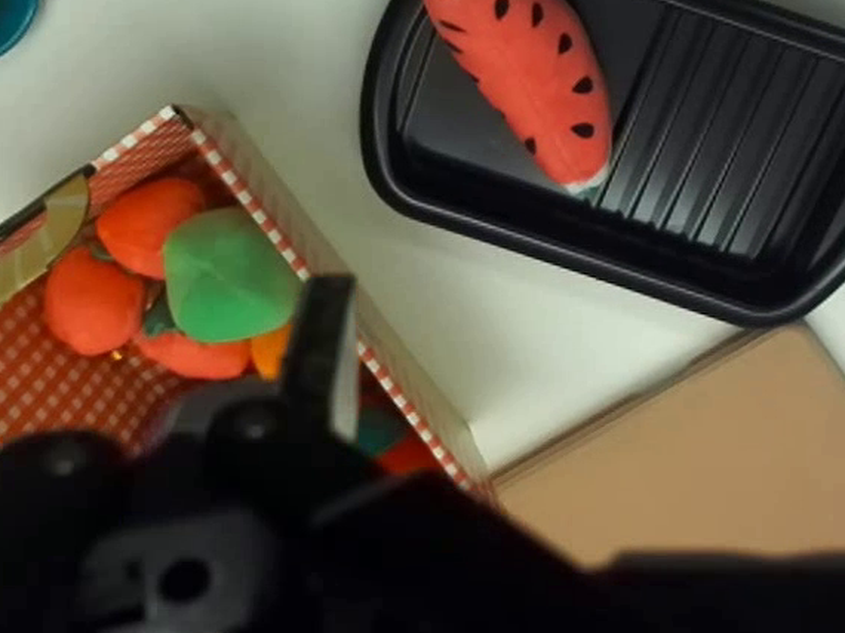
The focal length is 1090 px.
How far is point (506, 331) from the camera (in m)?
0.581
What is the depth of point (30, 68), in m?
0.550
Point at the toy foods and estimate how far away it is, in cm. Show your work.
Pixel: (232, 274)
Edge pixels: (207, 211), (250, 339)
Apparent size = sqrt((250 - 207)^2 + (339 - 211)^2) = 135 px
Actual size: about 6.1 cm
Depth = focal length * actual size / apparent size = 1090 * 6.1 / 135 = 49.3 cm
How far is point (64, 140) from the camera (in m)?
0.563
